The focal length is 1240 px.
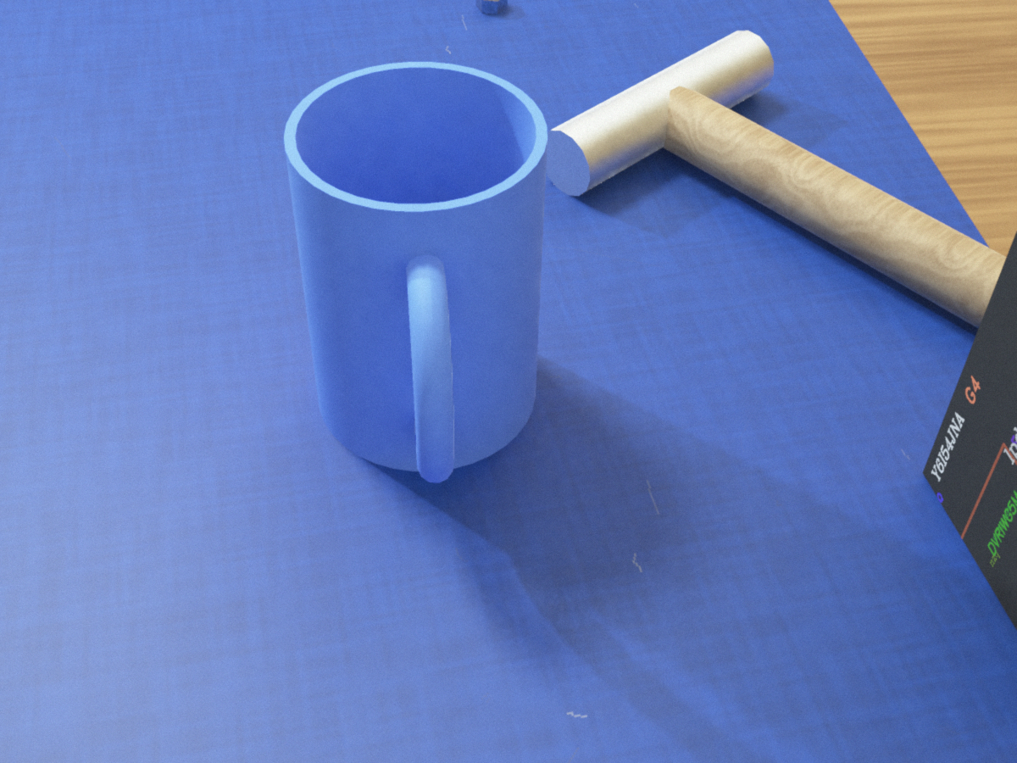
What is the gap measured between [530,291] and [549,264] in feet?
0.319

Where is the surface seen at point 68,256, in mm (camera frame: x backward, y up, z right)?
(-447, 45, -159)

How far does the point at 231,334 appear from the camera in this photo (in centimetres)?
41.9

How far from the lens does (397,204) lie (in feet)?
1.016

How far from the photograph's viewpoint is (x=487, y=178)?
0.375 metres

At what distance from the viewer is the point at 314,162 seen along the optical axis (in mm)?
353

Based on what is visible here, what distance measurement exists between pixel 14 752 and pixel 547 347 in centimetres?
20.3

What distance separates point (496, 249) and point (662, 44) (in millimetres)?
270

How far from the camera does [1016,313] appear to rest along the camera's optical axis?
319mm

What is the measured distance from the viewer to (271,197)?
18.62 inches

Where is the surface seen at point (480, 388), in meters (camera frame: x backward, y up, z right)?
(-0.359, -0.002, -0.008)

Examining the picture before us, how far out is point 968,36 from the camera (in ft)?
1.861

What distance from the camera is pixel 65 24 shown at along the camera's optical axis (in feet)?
1.842

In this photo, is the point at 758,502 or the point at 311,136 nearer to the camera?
the point at 311,136

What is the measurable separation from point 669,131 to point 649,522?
182mm

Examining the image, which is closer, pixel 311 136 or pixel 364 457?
pixel 311 136

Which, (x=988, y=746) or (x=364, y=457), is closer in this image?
(x=988, y=746)
